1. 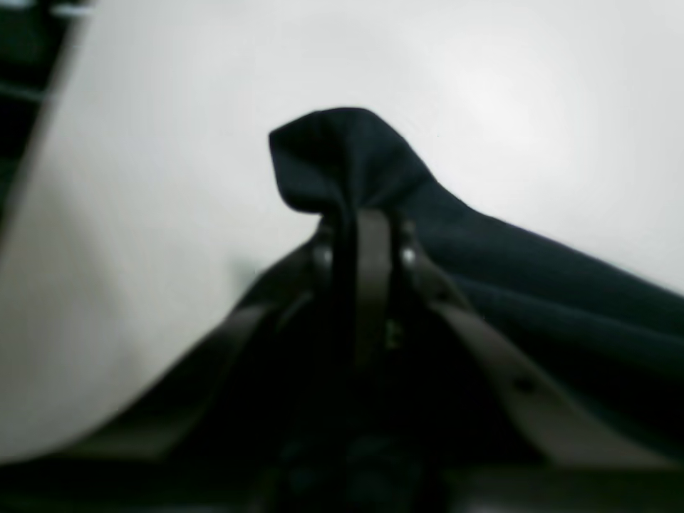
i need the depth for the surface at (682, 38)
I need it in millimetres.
187 mm
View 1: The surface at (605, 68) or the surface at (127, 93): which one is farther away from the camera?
the surface at (127, 93)
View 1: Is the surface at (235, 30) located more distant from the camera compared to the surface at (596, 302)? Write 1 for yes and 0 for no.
1
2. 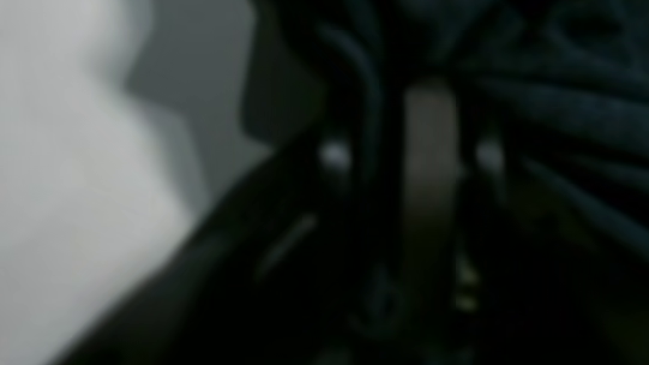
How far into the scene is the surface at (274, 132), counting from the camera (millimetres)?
118 mm
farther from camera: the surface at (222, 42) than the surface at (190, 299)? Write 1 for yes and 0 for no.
1
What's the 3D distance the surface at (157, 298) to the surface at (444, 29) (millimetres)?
61 mm
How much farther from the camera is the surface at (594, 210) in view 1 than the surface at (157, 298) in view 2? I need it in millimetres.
107 mm
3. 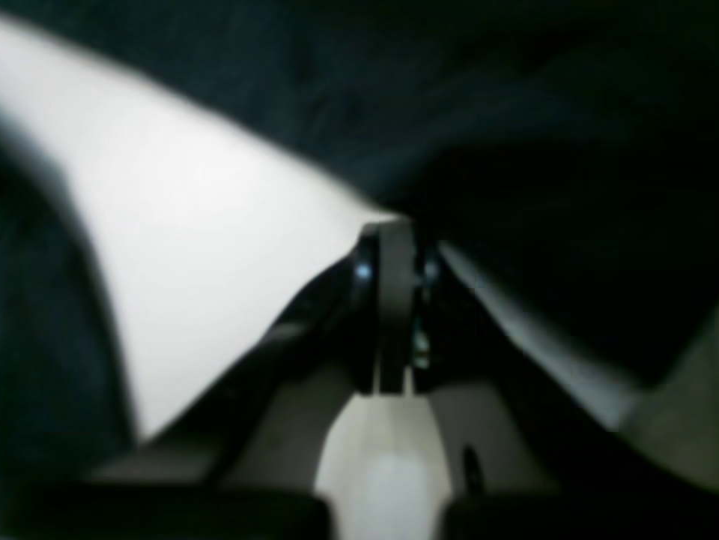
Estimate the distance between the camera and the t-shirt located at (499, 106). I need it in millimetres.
114 mm
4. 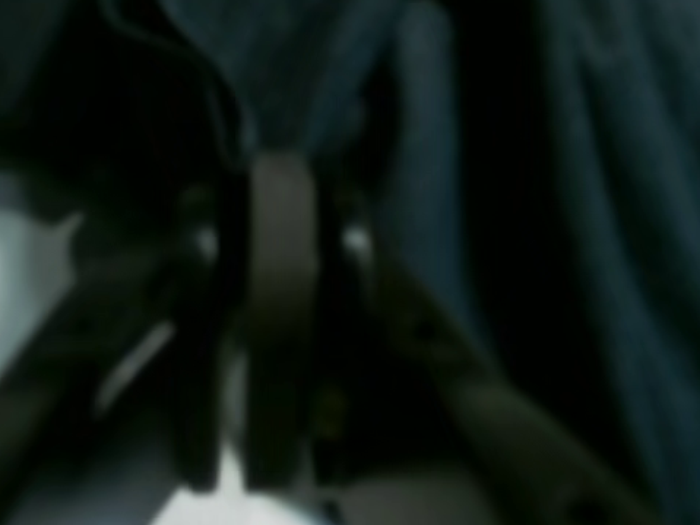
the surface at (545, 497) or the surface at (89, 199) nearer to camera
the surface at (545, 497)
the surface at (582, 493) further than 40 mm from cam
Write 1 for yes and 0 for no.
1
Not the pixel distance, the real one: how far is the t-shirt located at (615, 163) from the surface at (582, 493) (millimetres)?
138 mm
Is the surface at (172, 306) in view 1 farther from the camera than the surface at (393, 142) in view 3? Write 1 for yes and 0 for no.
1
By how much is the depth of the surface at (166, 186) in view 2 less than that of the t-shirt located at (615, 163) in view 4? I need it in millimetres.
76 mm
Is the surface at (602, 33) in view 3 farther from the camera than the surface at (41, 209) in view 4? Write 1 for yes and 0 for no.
0
